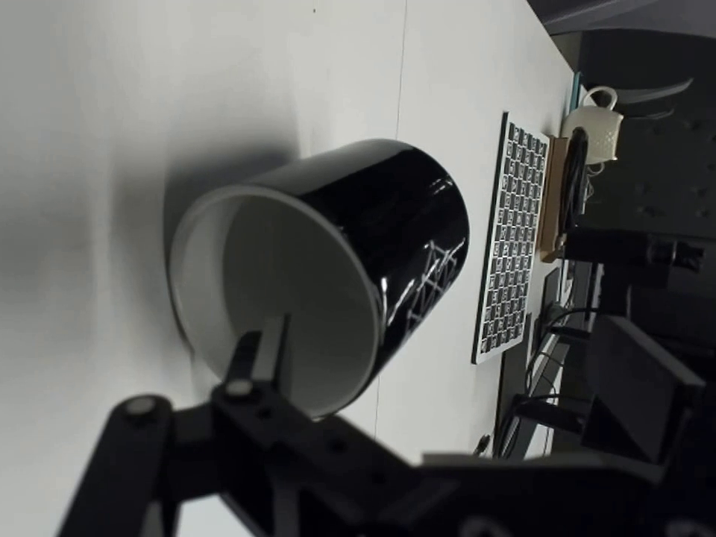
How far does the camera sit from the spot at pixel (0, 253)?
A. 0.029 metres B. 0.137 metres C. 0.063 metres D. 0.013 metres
B

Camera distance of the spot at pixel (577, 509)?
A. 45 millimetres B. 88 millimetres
B

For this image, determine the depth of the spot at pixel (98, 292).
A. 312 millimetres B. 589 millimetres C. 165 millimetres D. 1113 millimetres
C

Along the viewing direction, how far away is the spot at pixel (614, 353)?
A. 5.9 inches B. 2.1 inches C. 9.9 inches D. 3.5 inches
A

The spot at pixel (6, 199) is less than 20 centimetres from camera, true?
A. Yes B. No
A

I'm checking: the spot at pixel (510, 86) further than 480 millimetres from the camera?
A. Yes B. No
A

